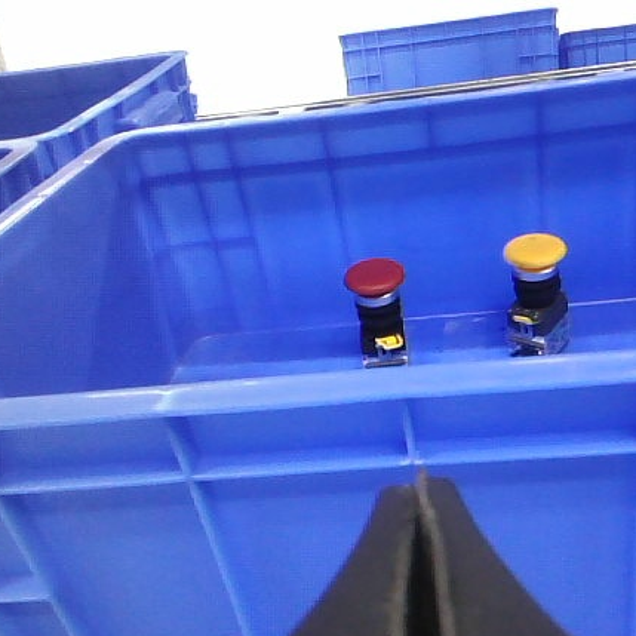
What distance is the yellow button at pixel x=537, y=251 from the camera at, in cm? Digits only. 45.1
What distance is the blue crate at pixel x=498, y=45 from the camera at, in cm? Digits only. 149.2
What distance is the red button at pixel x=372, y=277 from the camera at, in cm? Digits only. 45.6
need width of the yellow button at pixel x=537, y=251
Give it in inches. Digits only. 1.5
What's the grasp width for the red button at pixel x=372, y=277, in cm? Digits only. 3.6
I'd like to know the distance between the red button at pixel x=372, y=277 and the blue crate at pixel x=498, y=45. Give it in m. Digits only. 1.196
